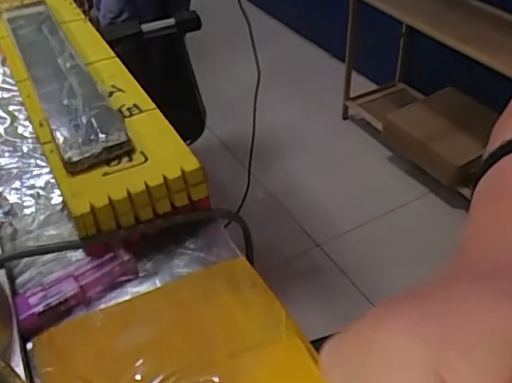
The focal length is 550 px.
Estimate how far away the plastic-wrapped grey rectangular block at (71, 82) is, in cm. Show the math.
Opposite edges: (36, 2), (103, 164)
True size ≈ 14.0 cm
Size in pixels = sqrt((103 - 36)^2 + (164 - 2)^2) = 175 px
Distance from the camera = focal length * true size / size in pixels = 550 * 14.0 / 175 = 44.0 cm
